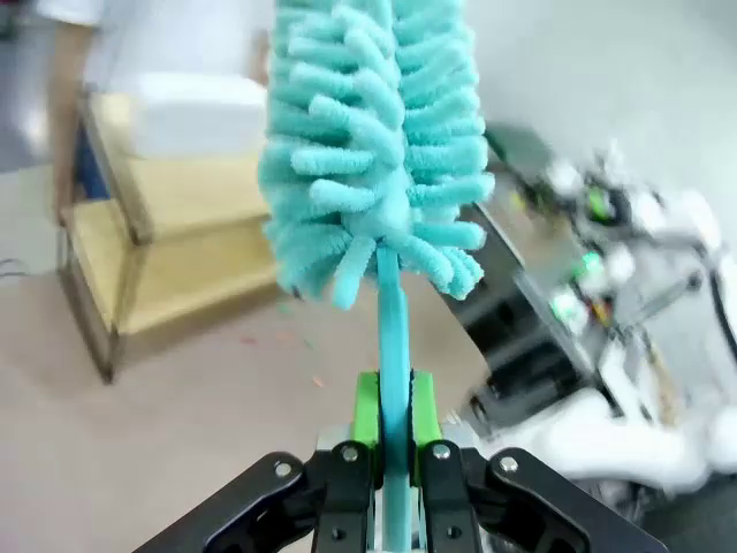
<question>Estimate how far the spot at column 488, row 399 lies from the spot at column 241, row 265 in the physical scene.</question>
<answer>1.92 meters</answer>
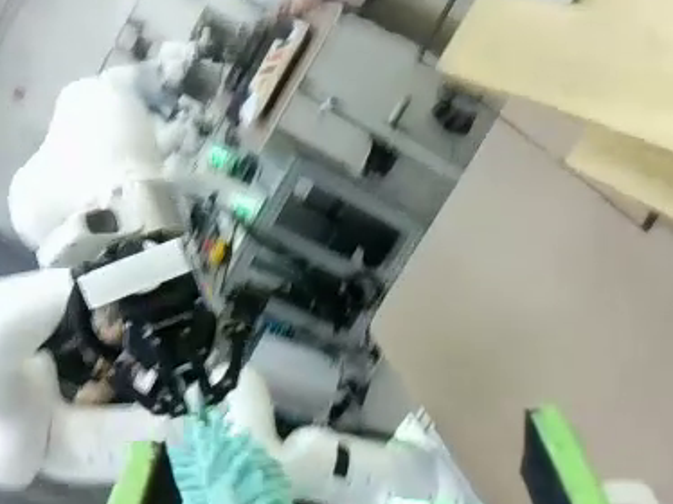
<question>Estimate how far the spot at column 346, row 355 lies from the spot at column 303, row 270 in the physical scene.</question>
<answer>0.38 meters</answer>
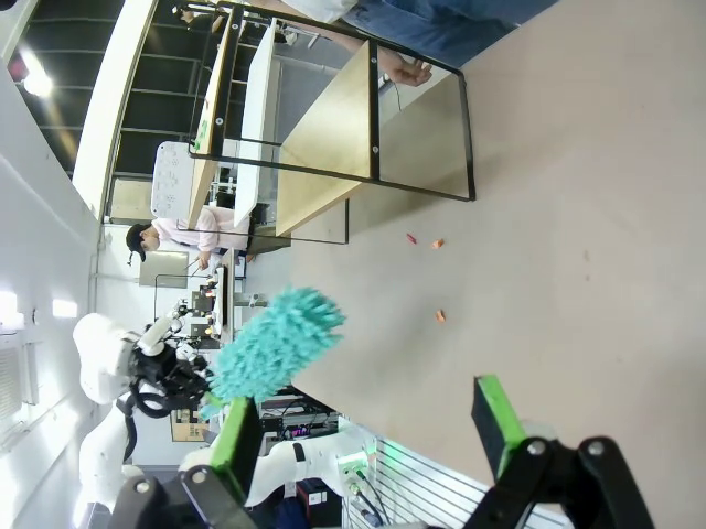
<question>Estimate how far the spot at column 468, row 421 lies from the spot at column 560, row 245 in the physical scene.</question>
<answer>0.26 meters</answer>
